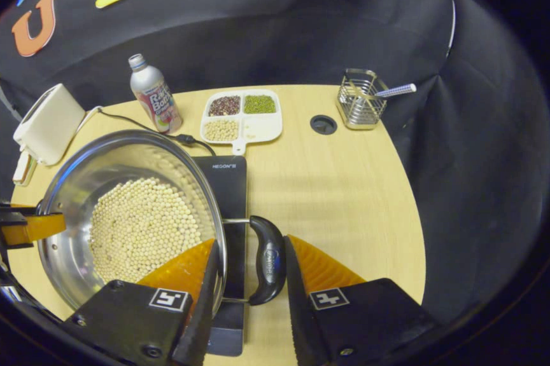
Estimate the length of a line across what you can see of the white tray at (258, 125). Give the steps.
Actual span ≈ 16.5 cm
Edges: (200, 125), (281, 119)
Span in the image = √((281 − 200)² + (125 − 119)²) = 81 px
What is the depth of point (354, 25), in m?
0.38
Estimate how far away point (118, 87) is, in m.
0.55
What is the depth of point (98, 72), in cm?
47.6
